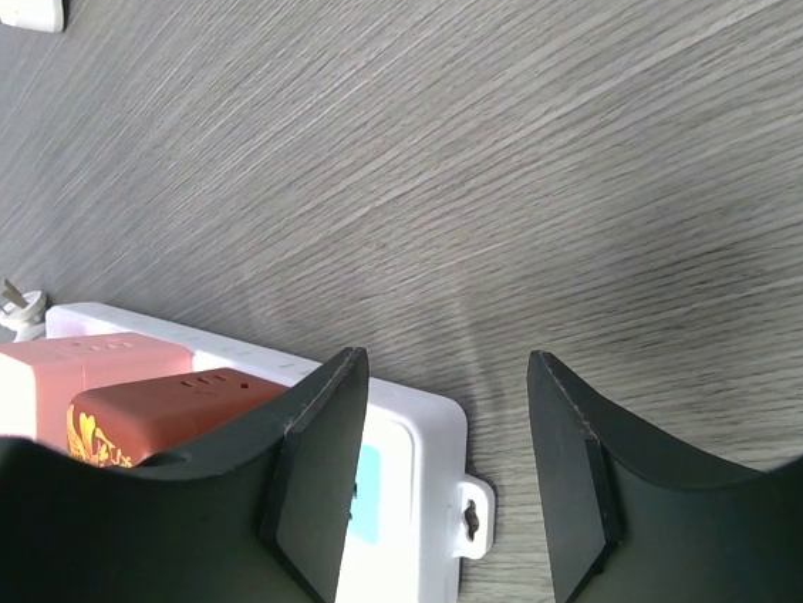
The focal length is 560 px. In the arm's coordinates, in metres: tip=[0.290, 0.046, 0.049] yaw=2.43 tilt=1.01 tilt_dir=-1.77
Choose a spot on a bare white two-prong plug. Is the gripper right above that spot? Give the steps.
Bare white two-prong plug: at (22, 315)
Where the gripper would land: (516, 349)
Offset right in the image ~ -0.440 m
Offset up in the image ~ -0.011 m (measured in the arm's xy plane; from this camera angle, the point appears above the landing spot)
Image right, in the arm's axes = (cos(yaw), sin(yaw)) = (cos(2.43), sin(2.43)) = (-0.757, 0.653)
Image up, in the arm's axes = (-sin(yaw), cos(yaw)) = (-0.653, -0.757)
Move = offset right * image right + offset up * image up = -0.440 * (-0.757, 0.653) + (-0.011) * (-0.653, -0.757) = (0.340, -0.279) m
Goal = tip + move = (0.290, 0.046) + (0.340, -0.279) = (0.630, -0.233) m
Length of the move = sqrt(0.340**2 + (-0.279)**2) = 0.440 m
Lined up (within 0.02 m)? 0.440 >= 0.02, so no
